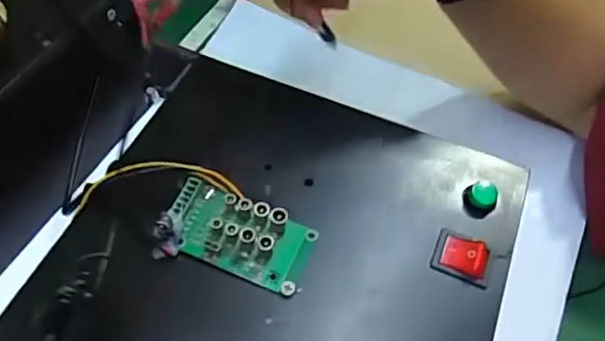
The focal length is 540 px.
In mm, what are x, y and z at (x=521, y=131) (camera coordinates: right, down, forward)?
(188, -33, 464)

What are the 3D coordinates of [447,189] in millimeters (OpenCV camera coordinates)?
(98, 13, 364)

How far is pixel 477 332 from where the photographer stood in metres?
0.399

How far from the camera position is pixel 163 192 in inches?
12.15

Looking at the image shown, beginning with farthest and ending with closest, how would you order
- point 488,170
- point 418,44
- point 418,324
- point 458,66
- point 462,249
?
point 458,66
point 418,44
point 418,324
point 488,170
point 462,249

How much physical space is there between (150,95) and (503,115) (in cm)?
28.7

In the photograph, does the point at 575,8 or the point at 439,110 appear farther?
the point at 439,110

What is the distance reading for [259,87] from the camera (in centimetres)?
36.4

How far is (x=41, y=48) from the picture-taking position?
11.84 inches

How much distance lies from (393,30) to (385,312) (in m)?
0.211

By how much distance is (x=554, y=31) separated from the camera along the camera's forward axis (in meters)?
0.368

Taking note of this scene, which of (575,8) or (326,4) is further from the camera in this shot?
(575,8)

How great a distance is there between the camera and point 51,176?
0.337m

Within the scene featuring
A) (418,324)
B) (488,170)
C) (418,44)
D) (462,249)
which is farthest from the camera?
(418,44)

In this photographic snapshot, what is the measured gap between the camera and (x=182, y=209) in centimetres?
28.8

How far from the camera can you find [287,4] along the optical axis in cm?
30.5

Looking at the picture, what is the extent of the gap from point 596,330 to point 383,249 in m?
0.227

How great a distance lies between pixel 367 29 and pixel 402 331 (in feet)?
0.739

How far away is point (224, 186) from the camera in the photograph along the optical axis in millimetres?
301

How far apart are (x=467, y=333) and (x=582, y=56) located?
218 mm

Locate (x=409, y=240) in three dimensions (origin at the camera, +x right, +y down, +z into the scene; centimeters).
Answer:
(7.5, 4.9, 38.1)

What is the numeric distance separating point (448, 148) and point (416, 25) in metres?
0.118

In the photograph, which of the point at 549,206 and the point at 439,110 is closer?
the point at 549,206
